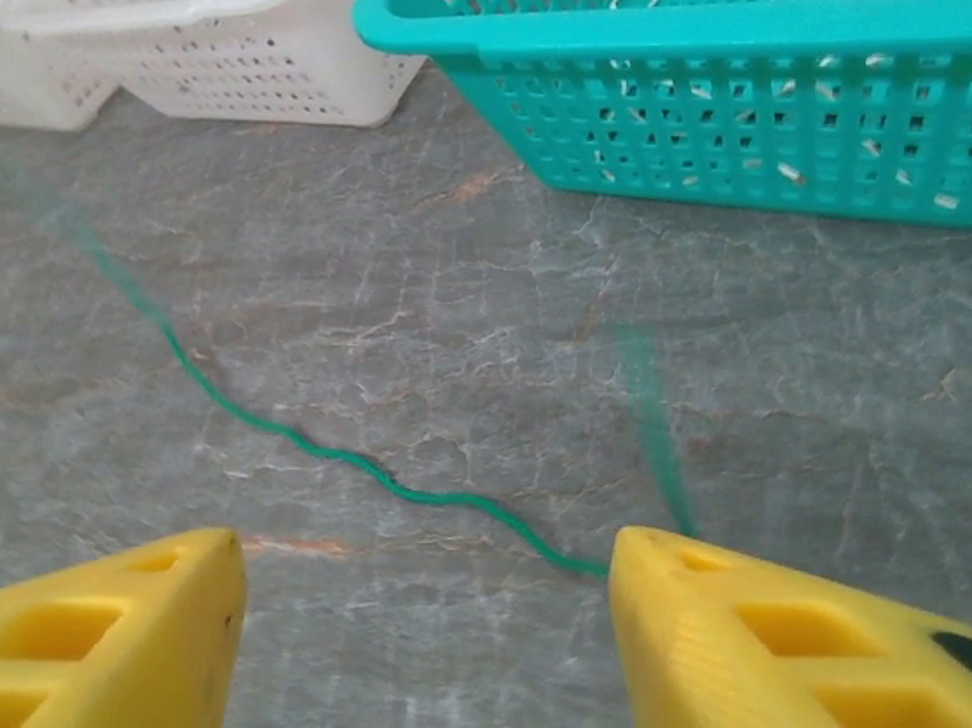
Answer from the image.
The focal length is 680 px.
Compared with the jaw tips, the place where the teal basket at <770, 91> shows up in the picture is higher.
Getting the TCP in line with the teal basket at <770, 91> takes 9.1 centimeters to the right and 4.5 centimeters up.
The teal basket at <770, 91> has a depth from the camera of 17.9 centimeters.
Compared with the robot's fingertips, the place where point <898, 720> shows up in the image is lower.
